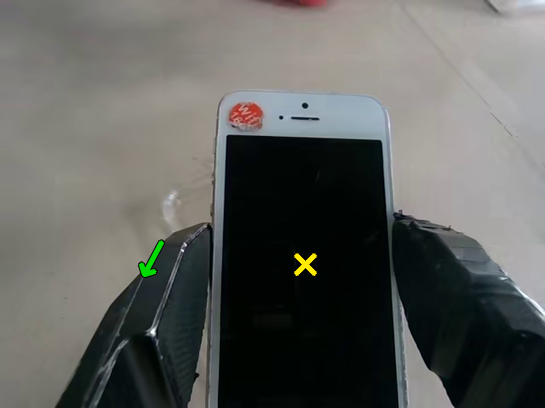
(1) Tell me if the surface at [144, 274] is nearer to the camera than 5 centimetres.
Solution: No
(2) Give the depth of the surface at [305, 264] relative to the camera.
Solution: Estimated at 9.8 centimetres.
